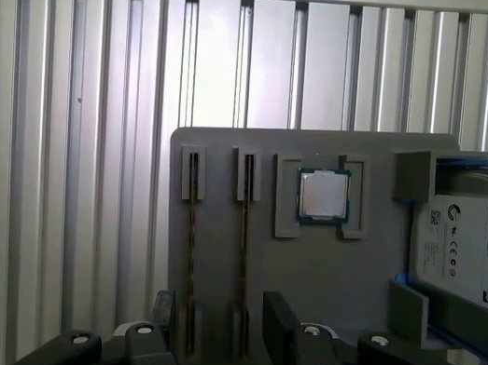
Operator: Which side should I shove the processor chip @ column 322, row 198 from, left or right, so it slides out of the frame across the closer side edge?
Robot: Left
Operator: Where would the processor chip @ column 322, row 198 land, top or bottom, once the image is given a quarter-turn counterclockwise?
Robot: Top
